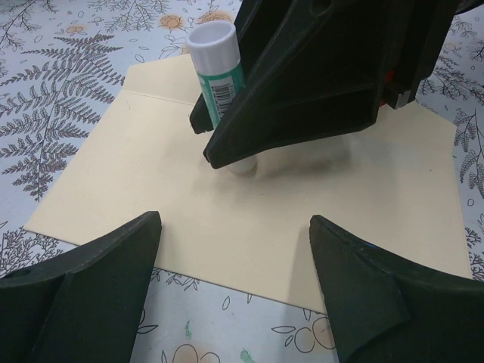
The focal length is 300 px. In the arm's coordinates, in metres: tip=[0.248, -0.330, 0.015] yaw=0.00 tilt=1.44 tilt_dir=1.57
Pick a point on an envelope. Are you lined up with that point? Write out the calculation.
Envelope: pixel (380, 181)
Where the gripper would land if it went straight down: (233, 224)
Gap right in the picture ~ 0.084 m
Gap up in the picture ~ 0.028 m
Picture right, in the arm's axes = (cos(yaw), sin(yaw)) = (cos(0.00), sin(0.00)) = (1.000, 0.000)
Picture up, in the arm's axes = (-sin(yaw), cos(yaw)) = (0.000, 1.000)
Move = gap right * picture right + gap up * picture up = 0.084 * (1.000, 0.000) + 0.028 * (0.000, 1.000) = (0.084, 0.028) m
Target = tip + move = (0.248, -0.330) + (0.084, 0.028) = (0.332, -0.302) m
Length of the move = sqrt(0.084**2 + 0.028**2) = 0.089 m
Lined up (within 0.02 m)? 0.089 >= 0.02, so no
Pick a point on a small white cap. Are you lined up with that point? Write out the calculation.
Small white cap: pixel (212, 43)
Where the gripper would land if it went straight down: (233, 224)
Gap right in the picture ~ -0.008 m
Gap up in the picture ~ 0.035 m
Picture right, in the arm's axes = (cos(yaw), sin(yaw)) = (cos(0.00), sin(0.00)) = (1.000, 0.000)
Picture up, in the arm's axes = (-sin(yaw), cos(yaw)) = (0.000, 1.000)
Move = gap right * picture right + gap up * picture up = -0.008 * (1.000, 0.000) + 0.035 * (0.000, 1.000) = (-0.008, 0.035) m
Target = tip + move = (0.248, -0.330) + (-0.008, 0.035) = (0.240, -0.295) m
Length of the move = sqrt((-0.008)**2 + 0.035**2) = 0.036 m
Lined up (within 0.02 m)? 0.036 >= 0.02, so no
